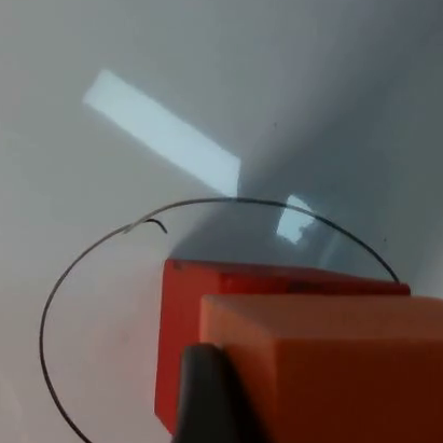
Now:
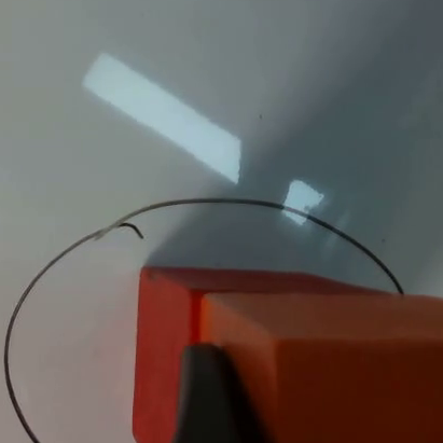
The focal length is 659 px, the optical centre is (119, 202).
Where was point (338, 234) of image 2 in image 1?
[343, 233]
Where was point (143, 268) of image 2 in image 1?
[167, 261]
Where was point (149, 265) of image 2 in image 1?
[172, 258]
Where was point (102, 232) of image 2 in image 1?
[130, 226]
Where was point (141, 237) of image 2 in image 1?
[165, 232]
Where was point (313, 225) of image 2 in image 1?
[320, 224]
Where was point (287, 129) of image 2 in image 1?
[297, 136]
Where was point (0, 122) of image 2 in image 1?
[37, 125]
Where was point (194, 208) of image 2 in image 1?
[213, 206]
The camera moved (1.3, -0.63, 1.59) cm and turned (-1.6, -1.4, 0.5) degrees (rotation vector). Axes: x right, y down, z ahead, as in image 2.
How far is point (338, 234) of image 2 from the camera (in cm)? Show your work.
Match in image 1: (343, 233)
Lens distortion: small
Without the rotation = (343, 233) rotated by (1.6, 1.4, -0.5) degrees = (361, 213)
Shift in x = 361 − 338 = 23 px
Pixels from centre = 361 − 119 = 242 px
Depth = (focal length × move right − pixels from centre × move ahead) / shift = (659 × 1.3 − 242 × 1.59) / 23 = (856.7 − 384.78) / 23 = 471.92 / 23 = 20.5 cm
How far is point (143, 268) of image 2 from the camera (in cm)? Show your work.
Match in image 1: (167, 261)
Lens distortion: small
Without the rotation = (167, 261) rotated by (1.6, 1.4, -0.5) degrees = (184, 242)
Shift in x = 184 − 143 = 41 px
Pixels from centre = 184 − 119 = 65 px
Depth = (focal length × move right − pixels from centre × move ahead) / shift = (659 × 1.3 − 65 × 1.59) / 41 = (856.7 − 103.35) / 41 = 753.35 / 41 = 18.4 cm
